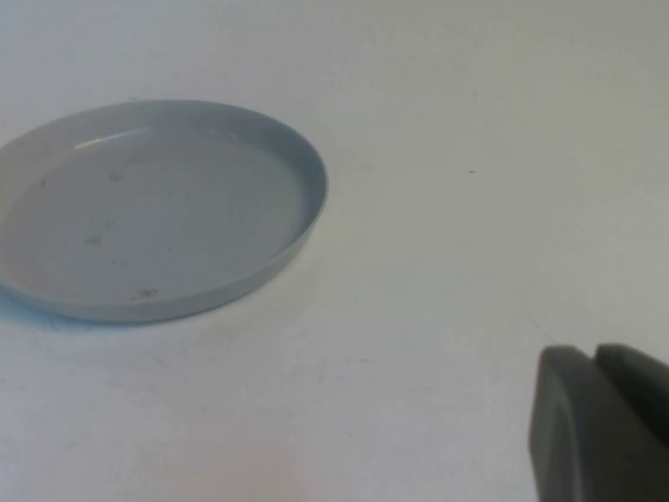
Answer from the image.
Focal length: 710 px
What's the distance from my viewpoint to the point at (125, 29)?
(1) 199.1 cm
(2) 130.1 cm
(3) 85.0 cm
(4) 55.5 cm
(4) 55.5 cm
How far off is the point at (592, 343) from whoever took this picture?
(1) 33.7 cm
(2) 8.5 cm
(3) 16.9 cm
(1) 33.7 cm
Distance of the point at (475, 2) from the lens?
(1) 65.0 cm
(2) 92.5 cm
(1) 65.0 cm
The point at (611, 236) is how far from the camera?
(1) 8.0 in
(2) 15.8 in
(2) 15.8 in
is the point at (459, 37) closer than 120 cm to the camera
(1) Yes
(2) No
(1) Yes
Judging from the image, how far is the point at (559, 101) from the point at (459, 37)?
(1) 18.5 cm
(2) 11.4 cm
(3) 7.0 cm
(2) 11.4 cm
